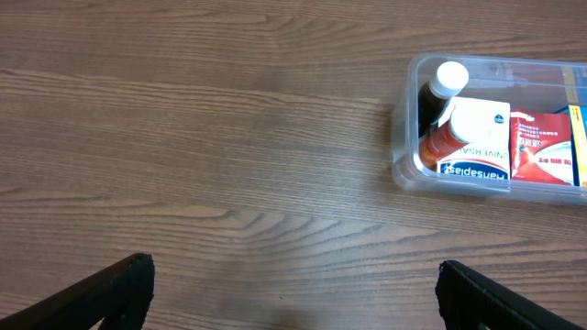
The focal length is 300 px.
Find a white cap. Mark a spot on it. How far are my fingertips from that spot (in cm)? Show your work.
Where the fingertips would meet: pixel (291, 271), depth ≈ 9.5 cm
White cap: pixel (449, 82), depth ≈ 27.4 cm
Ahead = object depth - fingertip depth = 27.4 - 9.5 = 17.9 cm
Right of the fingertips ≈ 14.4 cm
Down from the fingertips ≈ -11.1 cm
Straight-line distance = sqrt(ahead^2 + right^2 + down^2) = sqrt(17.9^2 + 14.4^2 + (-11.1)^2) = 25.5 cm
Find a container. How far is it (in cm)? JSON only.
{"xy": [533, 83], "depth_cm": 32.2}
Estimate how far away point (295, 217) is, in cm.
35.6
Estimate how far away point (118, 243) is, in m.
0.35
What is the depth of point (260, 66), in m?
0.41
